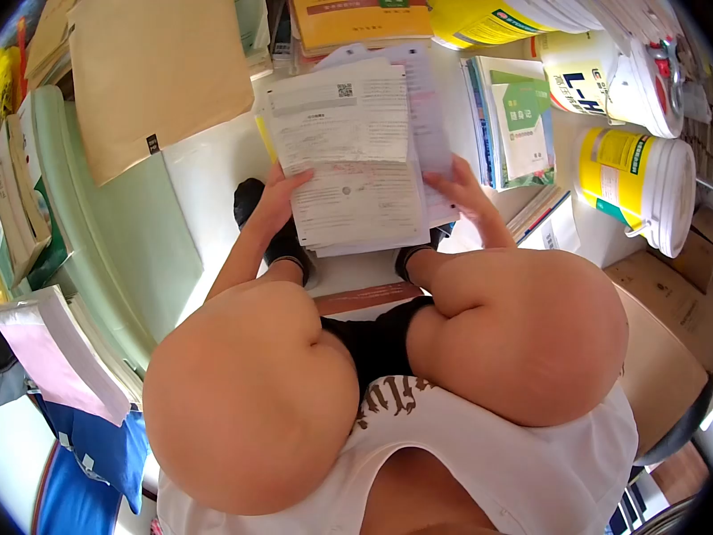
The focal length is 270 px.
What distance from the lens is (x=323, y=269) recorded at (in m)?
0.62

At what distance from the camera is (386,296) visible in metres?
0.62

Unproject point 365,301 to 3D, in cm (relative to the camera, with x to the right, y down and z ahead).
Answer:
(1.9, 7.6, 60.8)

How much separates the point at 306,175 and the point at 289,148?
57 mm

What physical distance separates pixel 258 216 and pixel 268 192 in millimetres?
42

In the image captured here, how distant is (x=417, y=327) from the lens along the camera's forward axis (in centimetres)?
33.7

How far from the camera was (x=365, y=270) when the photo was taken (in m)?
0.64

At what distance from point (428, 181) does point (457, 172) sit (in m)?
0.05

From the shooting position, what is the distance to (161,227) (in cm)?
40.4

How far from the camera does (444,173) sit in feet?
1.34

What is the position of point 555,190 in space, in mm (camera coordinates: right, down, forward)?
(547, -209, 579)

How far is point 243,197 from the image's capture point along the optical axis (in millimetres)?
508

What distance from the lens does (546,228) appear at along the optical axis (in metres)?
0.59

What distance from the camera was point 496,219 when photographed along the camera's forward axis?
39.9cm

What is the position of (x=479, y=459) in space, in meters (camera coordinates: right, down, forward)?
(0.096, 0.147, 0.157)
